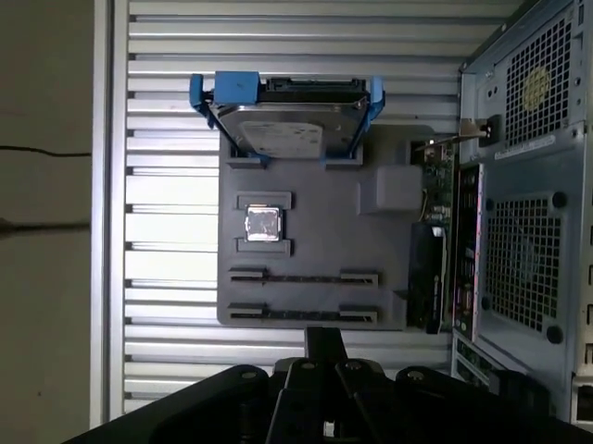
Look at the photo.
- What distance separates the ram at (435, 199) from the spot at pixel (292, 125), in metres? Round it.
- It's about 0.14 m.
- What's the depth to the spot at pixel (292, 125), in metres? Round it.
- About 0.25 m from the camera.
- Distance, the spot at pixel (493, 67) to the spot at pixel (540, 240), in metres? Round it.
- ~0.18 m
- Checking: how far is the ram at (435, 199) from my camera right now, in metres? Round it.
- That's 0.31 m.
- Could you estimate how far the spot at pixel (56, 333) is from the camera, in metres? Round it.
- The spot at pixel (56, 333) sits about 1.19 m away.
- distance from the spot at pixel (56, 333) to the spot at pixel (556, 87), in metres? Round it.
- About 1.43 m apart.
